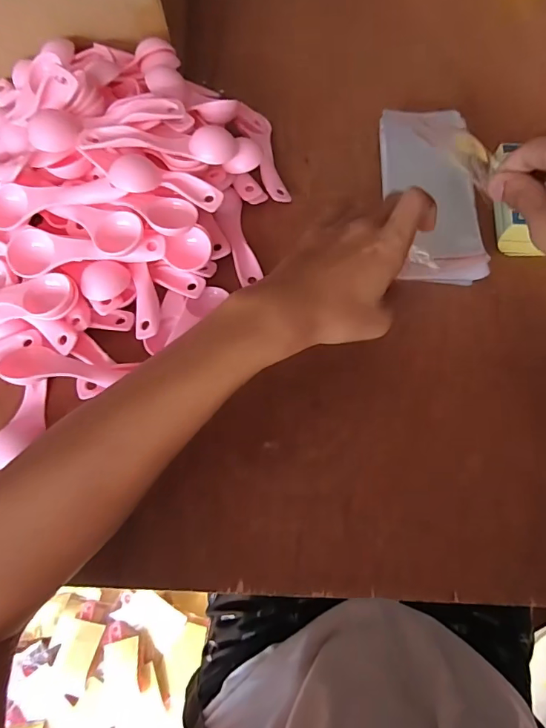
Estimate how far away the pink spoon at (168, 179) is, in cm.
33.6
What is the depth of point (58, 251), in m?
0.32
